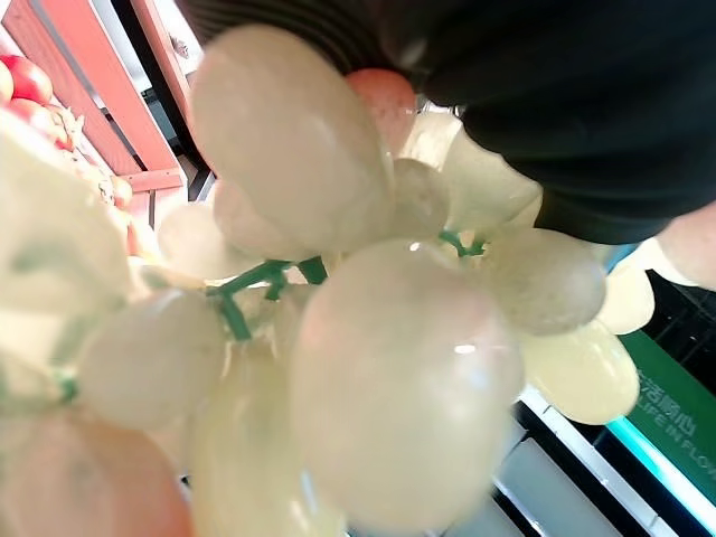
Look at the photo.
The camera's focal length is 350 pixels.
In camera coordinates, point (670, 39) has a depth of 4 cm.
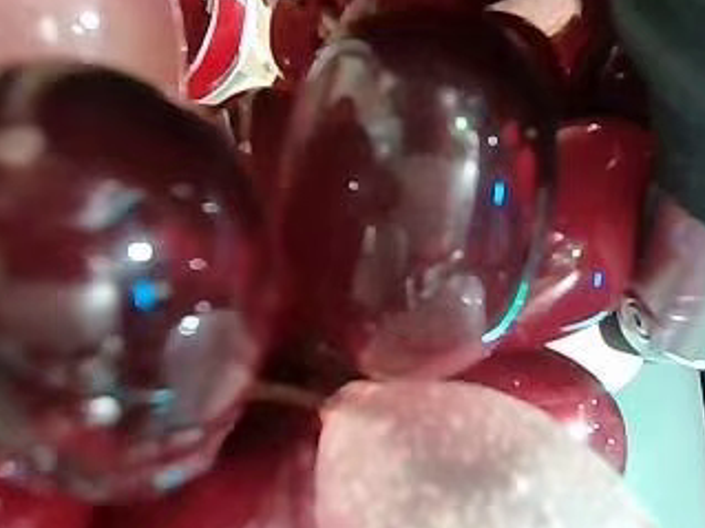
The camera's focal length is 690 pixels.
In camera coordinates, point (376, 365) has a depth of 7 cm.
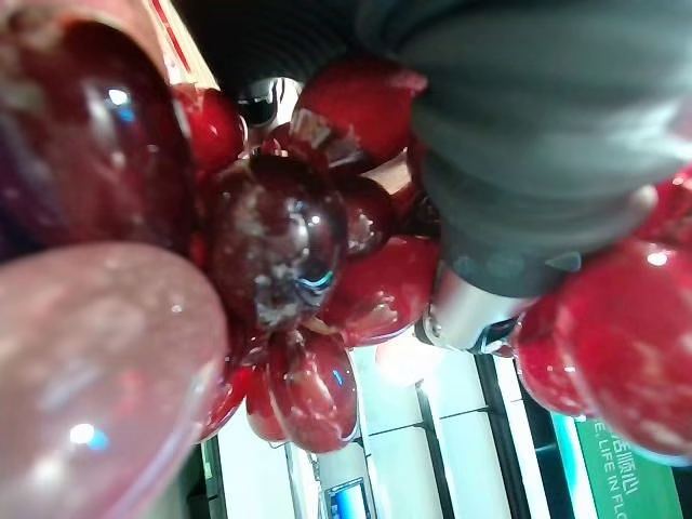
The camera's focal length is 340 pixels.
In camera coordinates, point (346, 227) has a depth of 6 cm.
